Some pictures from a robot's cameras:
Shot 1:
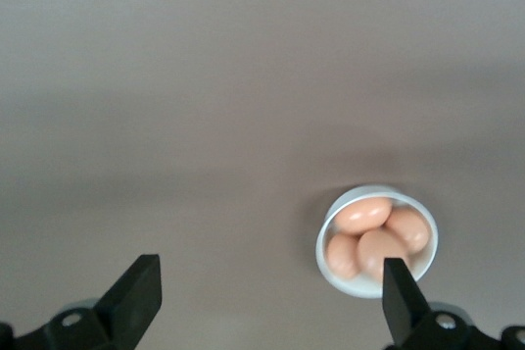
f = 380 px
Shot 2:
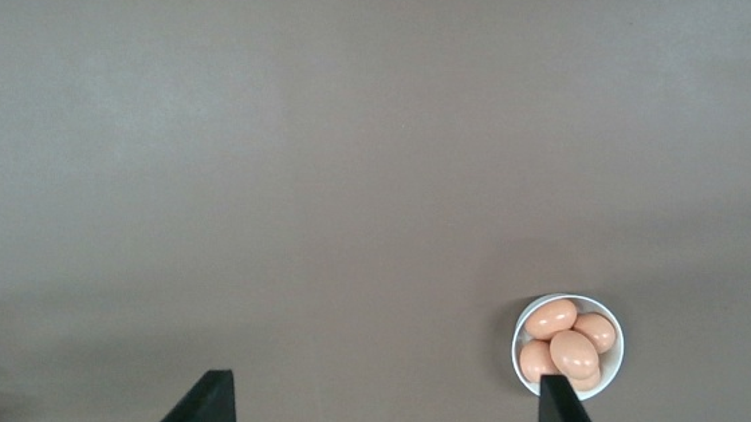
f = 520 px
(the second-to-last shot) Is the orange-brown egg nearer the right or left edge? right
